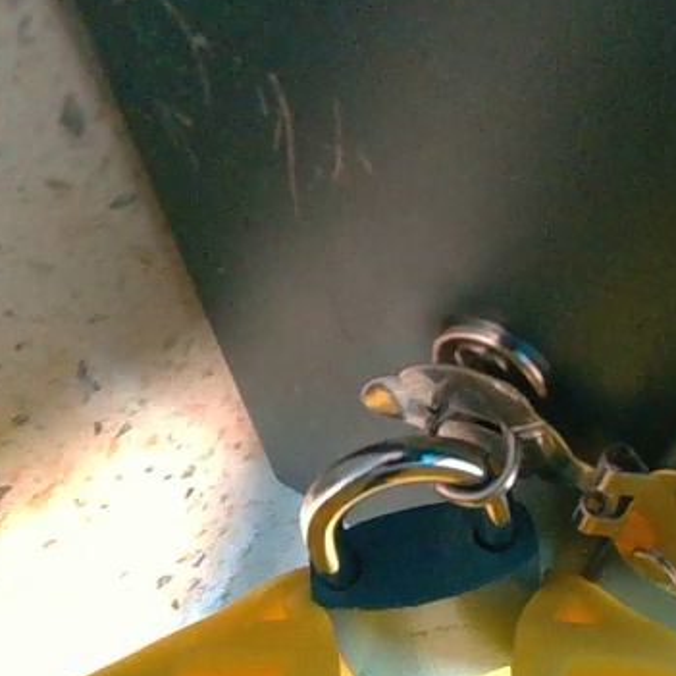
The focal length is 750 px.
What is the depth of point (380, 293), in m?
0.078
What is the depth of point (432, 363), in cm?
8.0
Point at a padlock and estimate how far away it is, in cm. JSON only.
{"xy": [424, 590], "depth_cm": 7.6}
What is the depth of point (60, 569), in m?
0.108
